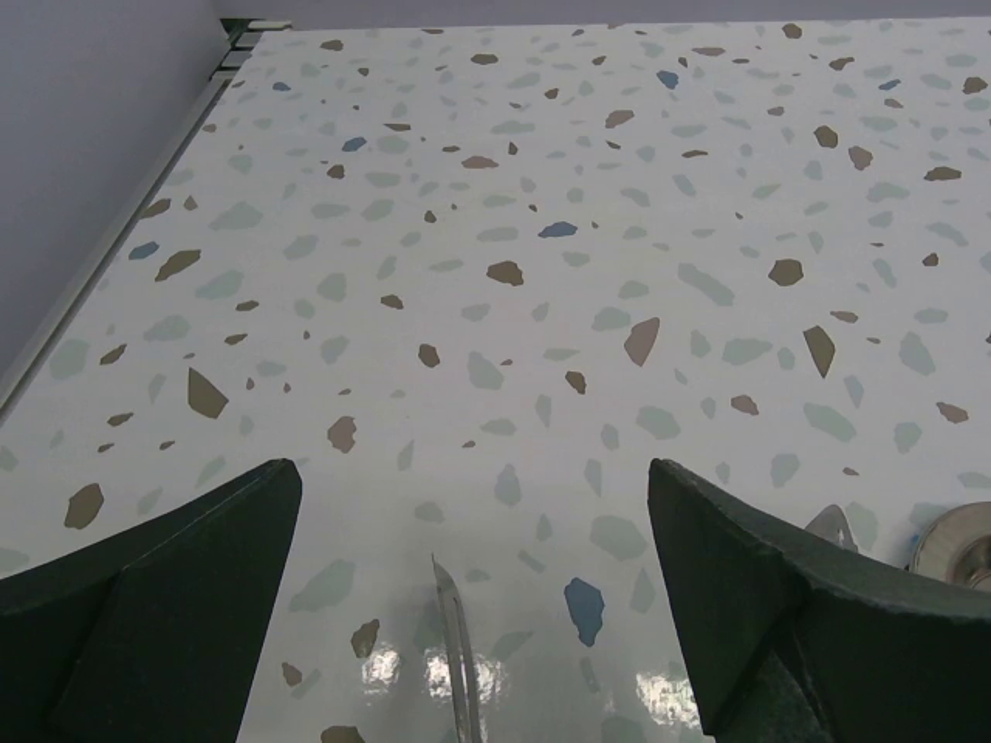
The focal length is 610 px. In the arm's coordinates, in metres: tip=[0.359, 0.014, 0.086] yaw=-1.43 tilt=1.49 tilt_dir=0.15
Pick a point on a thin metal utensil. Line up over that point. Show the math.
Thin metal utensil: pixel (452, 612)
Going straight down, the gripper lands at: (500, 578)
Error right in the image ≈ -0.016 m
Error up in the image ≈ -0.011 m
Image right, in the arm's axes = (cos(yaw), sin(yaw)) = (cos(-1.43), sin(-1.43)) = (0.140, -0.990)
Image up, in the arm's axes = (-sin(yaw), cos(yaw)) = (0.990, 0.140)
Move = error right × image right + error up × image up = -0.016 × (0.140, -0.990) + (-0.011) × (0.990, 0.140) = (-0.013, 0.014) m
Target = tip + move = (0.359, 0.014) + (-0.013, 0.014) = (0.346, 0.028) m
Distance to move = √((-0.013)² + 0.014²) = 0.019 m
Lined up before moving (within 0.02 m)? 0.019 < 0.02, so yes
